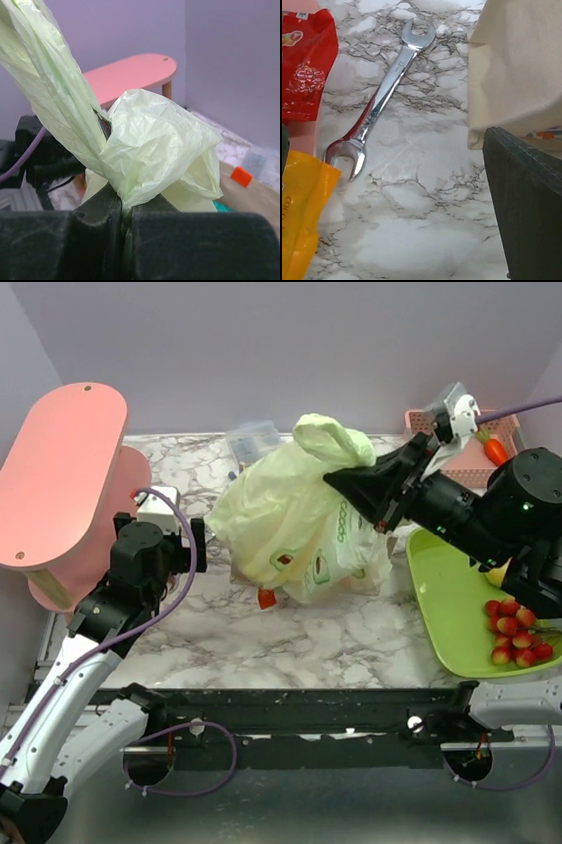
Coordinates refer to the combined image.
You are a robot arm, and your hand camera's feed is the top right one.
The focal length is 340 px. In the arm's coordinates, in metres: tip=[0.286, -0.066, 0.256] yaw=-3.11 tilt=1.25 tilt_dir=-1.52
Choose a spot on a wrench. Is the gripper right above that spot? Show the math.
Wrench: at (382, 94)
Going straight down, the gripper lands at: (404, 190)
Offset right in the image ≈ -0.027 m
Offset up in the image ≈ 0.112 m
Image right, in the arm's axes = (cos(yaw), sin(yaw)) = (cos(-3.11), sin(-3.11)) = (-1.000, -0.032)
Image up, in the arm's axes = (-sin(yaw), cos(yaw)) = (0.032, -1.000)
Move = offset right * image right + offset up * image up = -0.027 * (-1.000, -0.032) + 0.112 * (0.032, -1.000) = (0.031, -0.111) m
Target = tip + move = (0.286, -0.066) + (0.031, -0.111) = (0.317, -0.177) m
Distance to move = sqrt(0.031^2 + (-0.111)^2) = 0.115 m
Lined up (within 0.02 m)? 0.115 >= 0.02, so no
